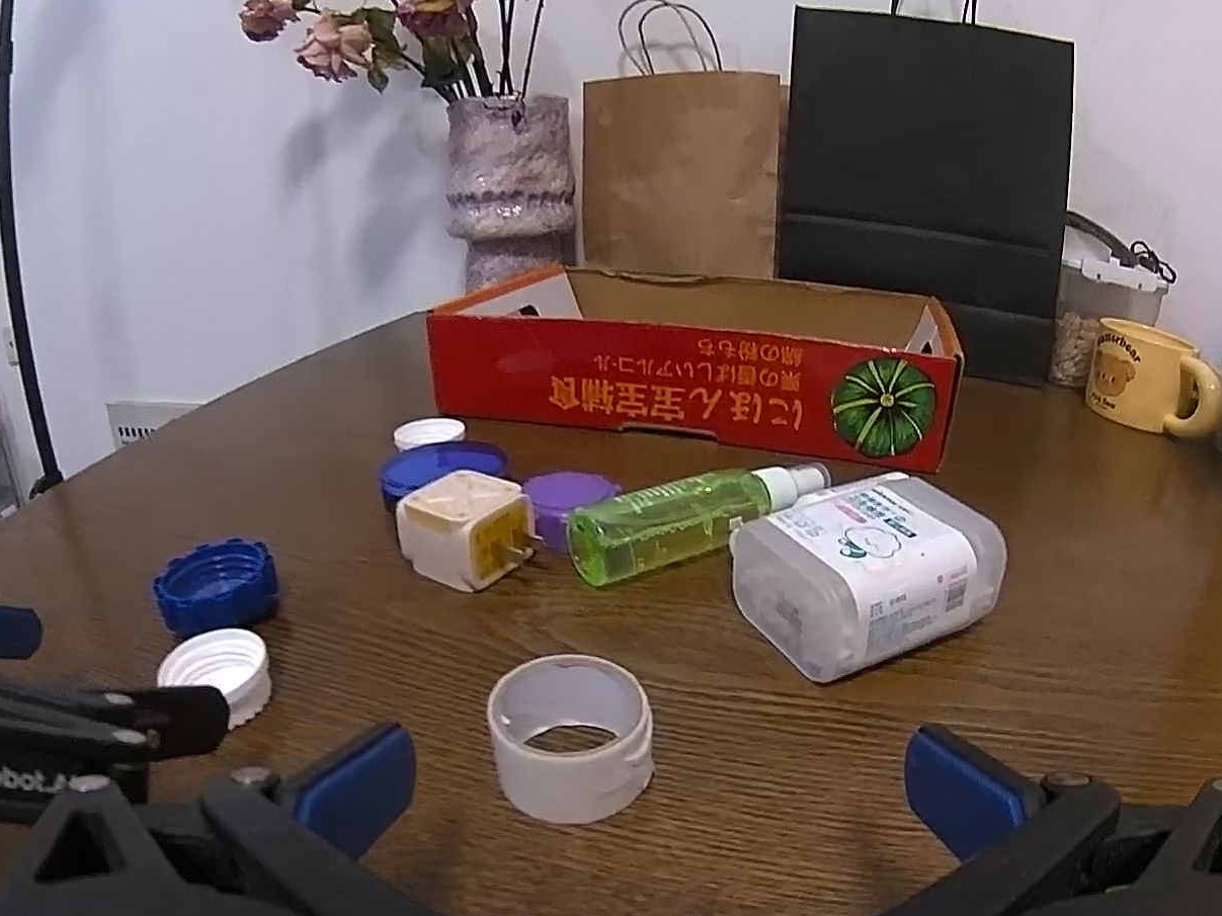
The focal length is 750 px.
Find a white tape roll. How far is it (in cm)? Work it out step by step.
Pixel: (551, 691)
Edge pixels: (492, 741), (650, 737)
Size in pixels = √((650 - 492)² + (741 - 737)²) = 158 px
Actual size ≈ 4.2 cm
Depth = focal length × actual size / size in pixels = 750 × 4.2 / 158 = 19.9 cm
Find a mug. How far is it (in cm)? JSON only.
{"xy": [1136, 386], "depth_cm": 51.6}
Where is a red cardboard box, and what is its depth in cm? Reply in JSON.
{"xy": [748, 362], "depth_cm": 41.2}
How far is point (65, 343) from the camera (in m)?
1.063
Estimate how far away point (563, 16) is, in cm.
66.2
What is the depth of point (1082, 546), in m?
0.345
